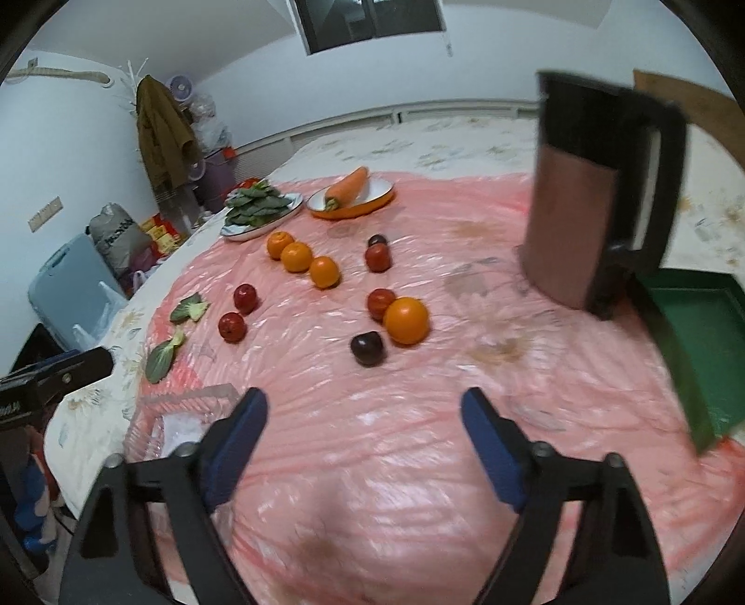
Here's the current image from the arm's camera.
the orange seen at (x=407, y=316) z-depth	0.237 m
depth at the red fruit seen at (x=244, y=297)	0.325 m
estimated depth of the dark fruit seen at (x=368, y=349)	0.232 m
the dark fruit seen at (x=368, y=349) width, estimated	0.026 m
